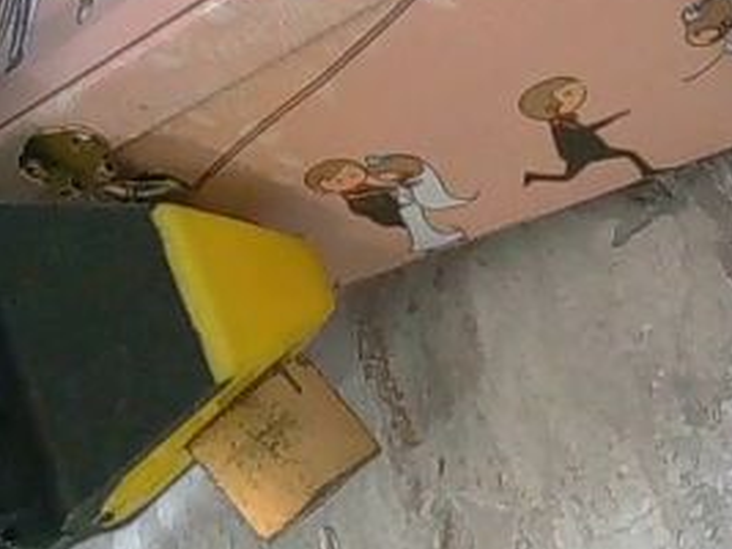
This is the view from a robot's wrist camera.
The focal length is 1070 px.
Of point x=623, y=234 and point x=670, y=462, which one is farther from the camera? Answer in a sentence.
In this photo, of point x=670, y=462 and point x=623, y=234, the more distant one is point x=623, y=234.

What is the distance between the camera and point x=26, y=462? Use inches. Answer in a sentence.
Point x=26, y=462 is at a depth of 7.2 inches.

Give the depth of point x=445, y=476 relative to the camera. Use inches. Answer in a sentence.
From the viewpoint of this photo, point x=445, y=476 is 9.4 inches away.

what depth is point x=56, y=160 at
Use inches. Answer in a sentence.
In camera coordinates, point x=56, y=160 has a depth of 8.3 inches.

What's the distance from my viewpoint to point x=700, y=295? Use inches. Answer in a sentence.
The distance from the camera to point x=700, y=295 comes out to 7.9 inches.

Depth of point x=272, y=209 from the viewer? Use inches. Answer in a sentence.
The depth of point x=272, y=209 is 8.7 inches.

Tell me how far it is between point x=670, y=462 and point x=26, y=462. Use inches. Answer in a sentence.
The straight-line distance between point x=670, y=462 and point x=26, y=462 is 4.5 inches.

